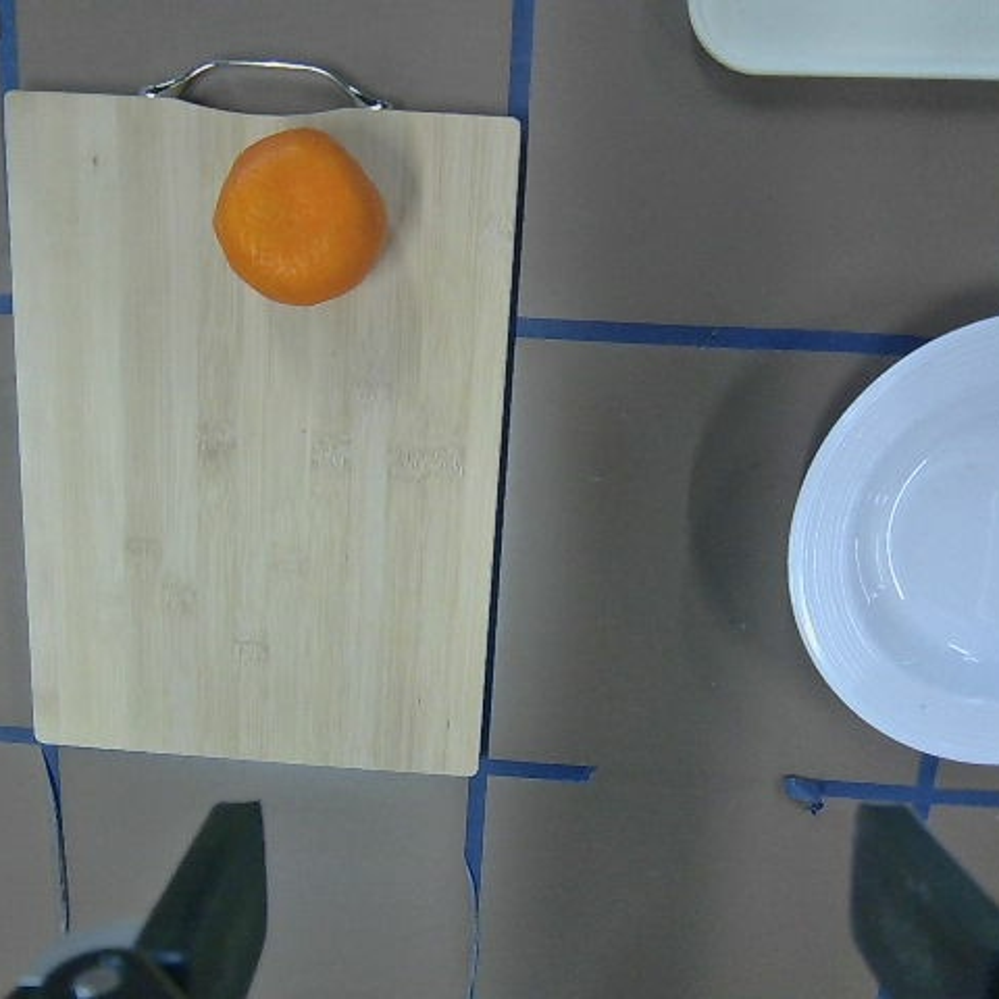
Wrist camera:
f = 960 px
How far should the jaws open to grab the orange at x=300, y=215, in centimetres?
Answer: About 7.0 centimeters.
